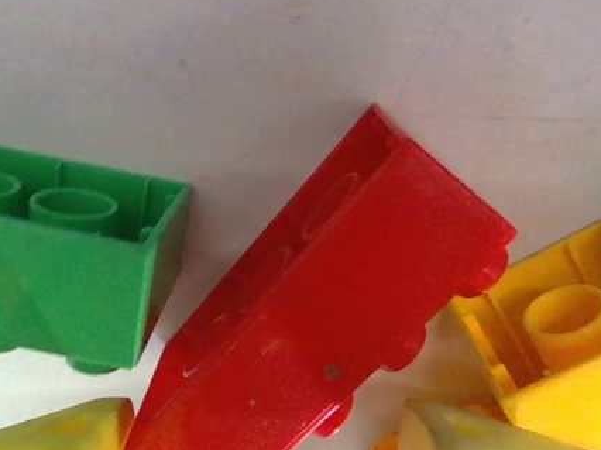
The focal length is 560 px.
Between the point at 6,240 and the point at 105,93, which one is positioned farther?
the point at 105,93

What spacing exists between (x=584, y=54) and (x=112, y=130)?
0.080 meters

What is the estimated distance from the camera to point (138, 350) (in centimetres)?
7.7

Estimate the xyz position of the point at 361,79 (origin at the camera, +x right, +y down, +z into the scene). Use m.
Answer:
(0.010, -0.024, 0.094)

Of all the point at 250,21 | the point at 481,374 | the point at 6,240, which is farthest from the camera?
the point at 481,374

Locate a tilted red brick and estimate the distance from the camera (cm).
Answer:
[316,299], 7.3 cm

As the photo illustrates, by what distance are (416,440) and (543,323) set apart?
28 mm

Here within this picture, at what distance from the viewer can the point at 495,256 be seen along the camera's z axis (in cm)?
7.1

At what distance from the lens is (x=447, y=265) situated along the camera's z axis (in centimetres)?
7.1

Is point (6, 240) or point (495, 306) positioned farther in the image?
point (495, 306)

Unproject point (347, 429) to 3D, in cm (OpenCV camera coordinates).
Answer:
(1.0, 4.4, 11.9)

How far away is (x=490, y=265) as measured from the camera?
0.071m

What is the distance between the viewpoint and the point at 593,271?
9.8cm

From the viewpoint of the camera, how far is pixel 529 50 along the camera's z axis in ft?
0.304

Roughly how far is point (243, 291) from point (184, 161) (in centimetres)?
2.6

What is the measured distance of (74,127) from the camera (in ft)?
0.315

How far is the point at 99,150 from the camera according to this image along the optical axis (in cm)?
9.8
